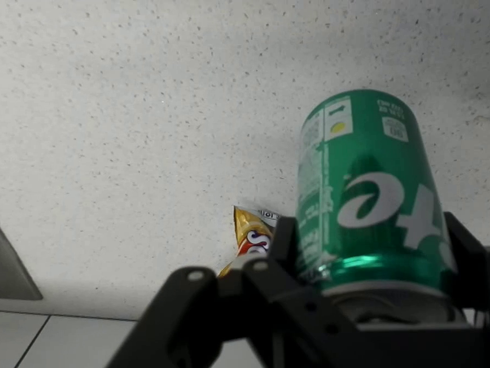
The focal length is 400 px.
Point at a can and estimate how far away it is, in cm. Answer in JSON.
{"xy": [374, 249], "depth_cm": 12.4}
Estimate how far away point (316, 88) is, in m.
0.33
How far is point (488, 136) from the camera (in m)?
0.34
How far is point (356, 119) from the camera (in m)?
0.17
